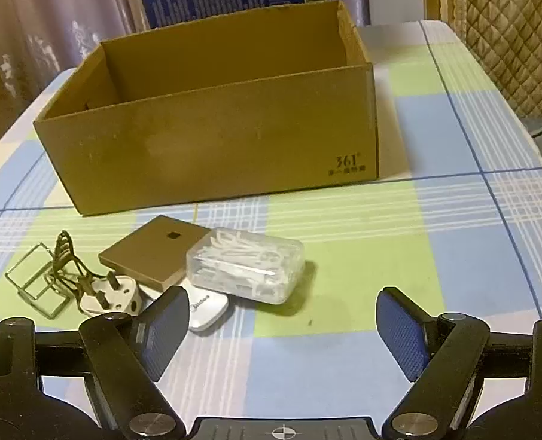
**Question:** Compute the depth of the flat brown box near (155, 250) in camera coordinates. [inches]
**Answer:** 15.6

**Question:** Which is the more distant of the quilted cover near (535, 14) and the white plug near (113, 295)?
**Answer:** quilted cover

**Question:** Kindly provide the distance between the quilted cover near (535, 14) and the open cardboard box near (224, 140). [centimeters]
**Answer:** 64.5

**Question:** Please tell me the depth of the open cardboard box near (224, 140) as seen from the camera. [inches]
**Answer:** 16.2

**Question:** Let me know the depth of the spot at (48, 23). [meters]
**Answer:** 1.577

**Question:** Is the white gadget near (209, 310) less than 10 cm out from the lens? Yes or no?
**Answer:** no

